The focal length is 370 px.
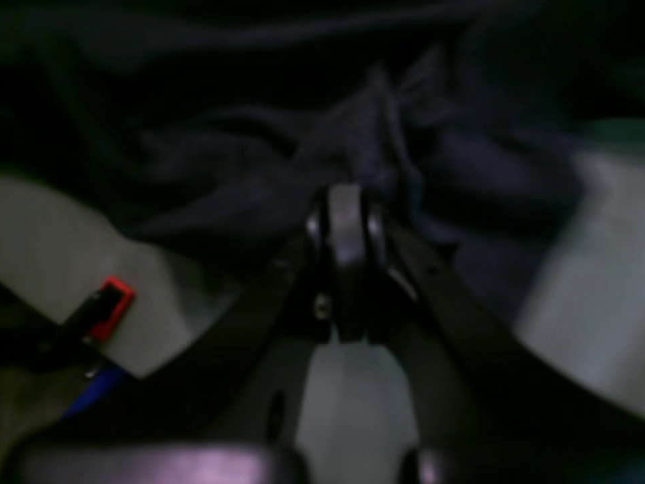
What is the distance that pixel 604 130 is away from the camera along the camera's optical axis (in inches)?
6.10

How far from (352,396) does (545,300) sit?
0.331 feet

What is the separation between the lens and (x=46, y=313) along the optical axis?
22.1cm

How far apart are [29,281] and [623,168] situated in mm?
316

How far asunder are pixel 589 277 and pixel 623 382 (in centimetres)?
4.8

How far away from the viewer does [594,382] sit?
0.151 meters

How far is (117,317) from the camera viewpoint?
8.07 inches

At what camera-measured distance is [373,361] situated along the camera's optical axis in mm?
175

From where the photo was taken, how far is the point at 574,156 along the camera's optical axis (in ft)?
0.501

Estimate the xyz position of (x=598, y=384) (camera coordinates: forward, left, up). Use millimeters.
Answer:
(151, -123, -63)

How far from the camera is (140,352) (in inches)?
8.01

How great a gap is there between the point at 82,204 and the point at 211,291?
0.093 metres

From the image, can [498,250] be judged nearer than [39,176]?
Yes

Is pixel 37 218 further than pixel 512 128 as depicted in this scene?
Yes

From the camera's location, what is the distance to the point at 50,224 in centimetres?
22.5

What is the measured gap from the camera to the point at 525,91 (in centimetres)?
15.2

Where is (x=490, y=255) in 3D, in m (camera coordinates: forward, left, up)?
(0.153, -0.073, -0.006)

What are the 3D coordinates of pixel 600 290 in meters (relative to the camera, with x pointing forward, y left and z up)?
(0.153, -0.125, -0.022)

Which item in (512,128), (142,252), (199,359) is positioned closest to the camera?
(199,359)

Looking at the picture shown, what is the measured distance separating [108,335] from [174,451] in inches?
7.67

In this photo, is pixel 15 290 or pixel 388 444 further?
pixel 15 290

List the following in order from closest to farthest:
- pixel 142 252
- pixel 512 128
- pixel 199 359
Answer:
pixel 199 359 → pixel 512 128 → pixel 142 252

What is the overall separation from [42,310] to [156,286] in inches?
2.84
